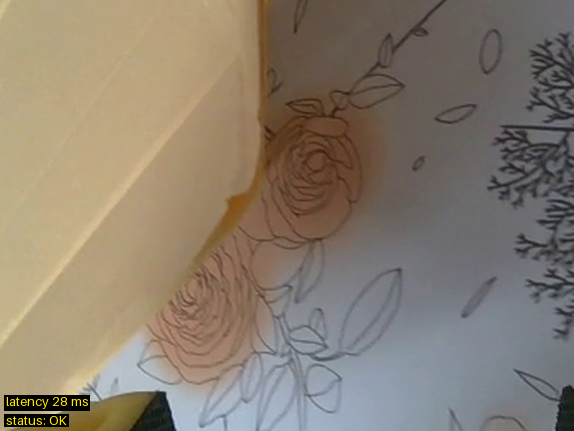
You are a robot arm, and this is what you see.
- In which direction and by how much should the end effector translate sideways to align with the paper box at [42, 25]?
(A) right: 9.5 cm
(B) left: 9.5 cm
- B
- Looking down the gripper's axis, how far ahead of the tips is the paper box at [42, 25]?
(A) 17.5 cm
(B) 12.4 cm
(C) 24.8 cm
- B
